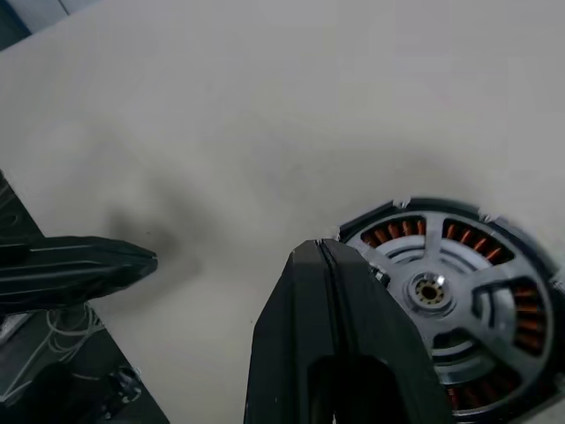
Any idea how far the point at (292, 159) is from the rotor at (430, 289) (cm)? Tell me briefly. ~12.5 cm
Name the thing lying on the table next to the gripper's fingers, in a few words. a round motor part
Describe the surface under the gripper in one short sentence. It is a plain, pale tabletop.
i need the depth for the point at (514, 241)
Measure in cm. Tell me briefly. Close to 11.9 cm.
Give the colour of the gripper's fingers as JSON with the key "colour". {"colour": "black"}
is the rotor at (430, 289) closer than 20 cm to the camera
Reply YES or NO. YES
